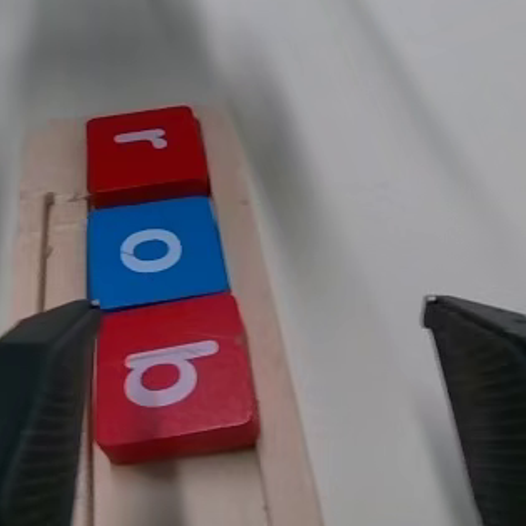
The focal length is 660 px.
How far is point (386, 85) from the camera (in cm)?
21.7
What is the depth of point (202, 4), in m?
0.256
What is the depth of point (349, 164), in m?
0.195
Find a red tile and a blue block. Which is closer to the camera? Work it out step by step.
Red tile: at (176, 393), depth ≈ 13.0 cm
Blue block: at (152, 251), depth ≈ 15.4 cm
Compare the depths: 13.0 < 15.4
Closer: red tile
